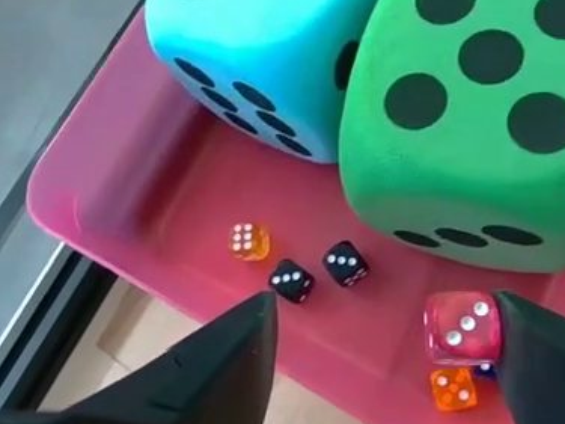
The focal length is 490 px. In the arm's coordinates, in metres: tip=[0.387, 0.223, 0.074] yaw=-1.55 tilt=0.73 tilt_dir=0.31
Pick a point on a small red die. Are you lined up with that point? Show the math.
Small red die: pixel (461, 317)
Spot straight below the gripper: (422, 346)
Error right in the image ≈ 0.017 m
Error up in the image ≈ -0.003 m
Image right, in the arm's axes = (cos(yaw), sin(yaw)) = (cos(-1.55), sin(-1.55)) = (0.021, -1.000)
Image up, in the arm's axes = (-sin(yaw), cos(yaw)) = (1.000, 0.021)
Move = error right × image right + error up × image up = 0.017 × (0.021, -1.000) + (-0.003) × (1.000, 0.021) = (-0.003, -0.017) m
New position = tip + move = (0.387, 0.223) + (-0.003, -0.017) = (0.384, 0.206) m
Length of the move = √((-0.003)² + (-0.017)²) = 0.017 m
Lined up (within 0.02 m)? 0.017 < 0.02, so yes
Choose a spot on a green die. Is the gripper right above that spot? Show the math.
Green die: pixel (502, 70)
Spot straight below the gripper: (422, 346)
Error right in the image ≈ 0.032 m
Error up in the image ≈ 0.060 m
Image right, in the arm's axes = (cos(yaw), sin(yaw)) = (cos(-1.55), sin(-1.55)) = (0.021, -1.000)
Image up, in the arm's axes = (-sin(yaw), cos(yaw)) = (1.000, 0.021)
Move = error right × image right + error up × image up = 0.032 × (0.021, -1.000) + 0.060 × (1.000, 0.021) = (0.061, -0.031) m
New position = tip + move = (0.387, 0.223) + (0.061, -0.031) = (0.448, 0.192) m
Length of the move = √(0.061² + (-0.031)²) = 0.068 m
Lined up (within 0.02 m)? 0.068 ≥ 0.02, so no
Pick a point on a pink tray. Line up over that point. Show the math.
Pink tray: pixel (149, 175)
Spot straight below the gripper: (422, 346)
Error right in the image ≈ -0.116 m
Error up in the image ≈ 0.076 m
Image right, in the arm's axes = (cos(yaw), sin(yaw)) = (cos(-1.55), sin(-1.55)) = (0.021, -1.000)
Image up, in the arm's axes = (-sin(yaw), cos(yaw)) = (1.000, 0.021)
Move = error right × image right + error up × image up = -0.116 × (0.021, -1.000) + 0.076 × (1.000, 0.021) = (0.074, 0.118) m
New position = tip + move = (0.387, 0.223) + (0.074, 0.118) = (0.461, 0.341) m
Length of the move = √(0.074² + 0.118²) = 0.139 m
Lined up before moving (within 0.02 m)? 0.139 ≥ 0.02, so no
